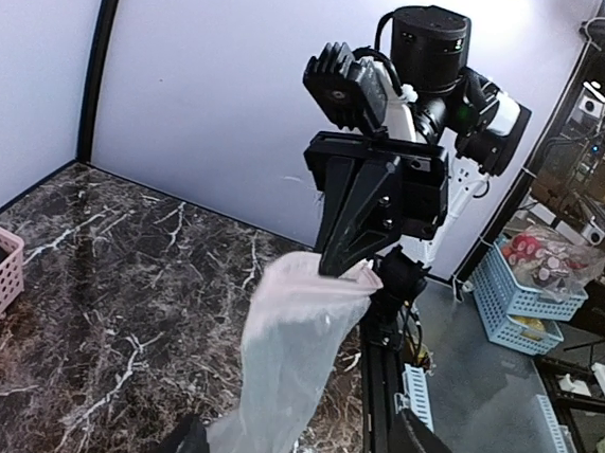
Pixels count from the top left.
From pixel (x=113, y=316), how far is pixel (x=540, y=136) (centimetres)? A rough figure will do. -> 91 cm
Measure how far pixel (x=369, y=107) and pixel (x=320, y=250) are from each other. (Unit: centimetres) A rough figure will do. -> 9 cm
How far from the camera would you say pixel (x=540, y=136) is (centimetres)? A rough figure will do. -> 69 cm
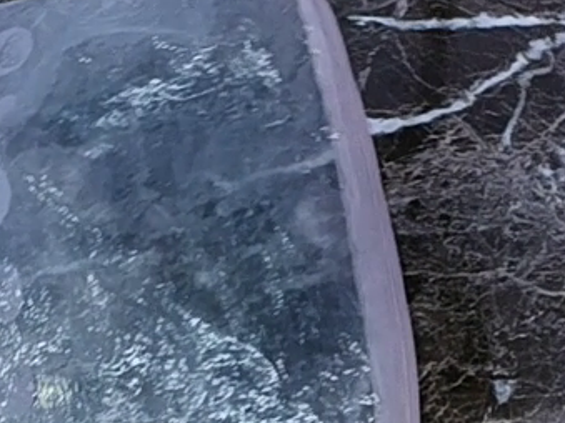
From pixel (x=110, y=15), how far is pixel (x=369, y=209) (centimetres)? A rough figure will do. -> 14 cm
Measure how far pixel (x=489, y=330) and pixel (x=325, y=247) are from each other. (Unit: centimetres) A rough figure will do. -> 6 cm
How far from the camera would you say pixel (x=369, y=209) is (centimetres)? A rough figure will do. -> 19 cm
